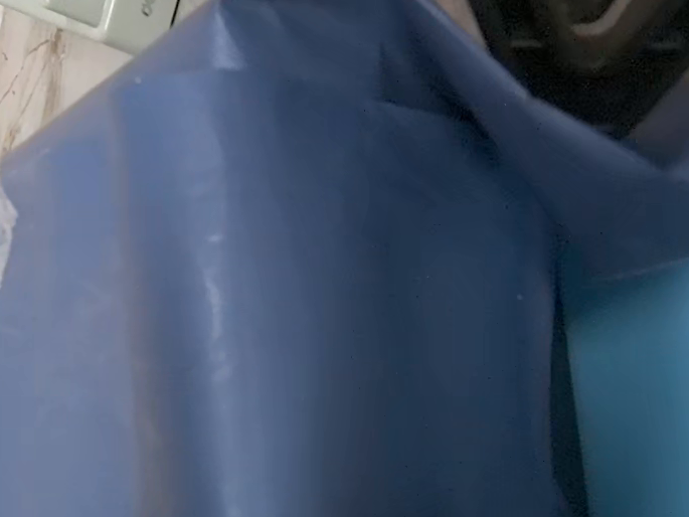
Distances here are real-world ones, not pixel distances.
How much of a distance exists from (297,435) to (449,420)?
3.0cm

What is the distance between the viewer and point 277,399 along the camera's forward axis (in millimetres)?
77

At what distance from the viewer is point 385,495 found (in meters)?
0.087

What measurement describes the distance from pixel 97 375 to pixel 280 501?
0.156 feet

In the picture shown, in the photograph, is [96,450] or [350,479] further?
[96,450]

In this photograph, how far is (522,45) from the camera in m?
0.086

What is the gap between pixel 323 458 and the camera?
0.080 m

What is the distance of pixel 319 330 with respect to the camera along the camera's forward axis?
0.266ft

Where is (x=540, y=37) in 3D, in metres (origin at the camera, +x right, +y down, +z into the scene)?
(0.025, -0.027, 0.086)

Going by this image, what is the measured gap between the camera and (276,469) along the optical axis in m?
0.076

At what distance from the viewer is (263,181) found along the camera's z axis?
8.0cm

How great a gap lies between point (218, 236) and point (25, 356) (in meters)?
0.073

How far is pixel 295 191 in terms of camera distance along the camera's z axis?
82 millimetres

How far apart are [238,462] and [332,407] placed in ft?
0.041

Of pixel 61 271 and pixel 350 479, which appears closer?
pixel 350 479

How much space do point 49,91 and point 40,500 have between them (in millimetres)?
251

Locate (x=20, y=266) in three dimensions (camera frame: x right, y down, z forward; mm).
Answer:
(-66, 1, 134)

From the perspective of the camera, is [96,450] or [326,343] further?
[96,450]

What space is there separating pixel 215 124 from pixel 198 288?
1.8 cm

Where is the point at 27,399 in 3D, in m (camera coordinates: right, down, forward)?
(-0.061, 0.025, 0.128)

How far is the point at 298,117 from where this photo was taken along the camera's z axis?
0.275 ft
